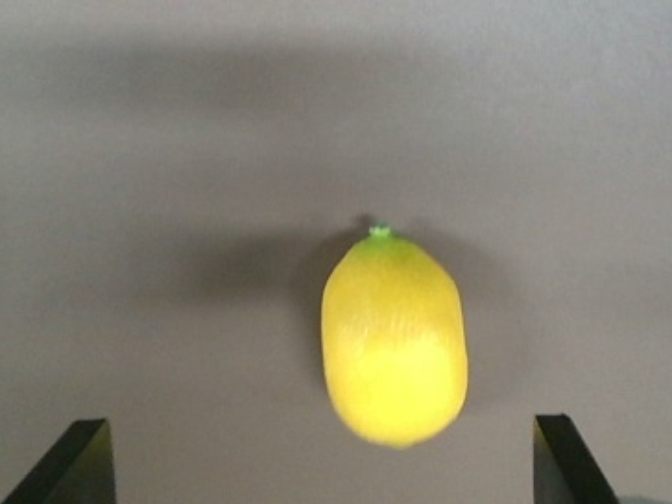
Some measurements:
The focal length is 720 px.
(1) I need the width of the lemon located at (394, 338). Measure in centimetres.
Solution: 5.7 centimetres
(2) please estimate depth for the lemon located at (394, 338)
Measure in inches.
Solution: 10.3 inches
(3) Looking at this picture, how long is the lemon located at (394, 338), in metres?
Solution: 0.089 metres
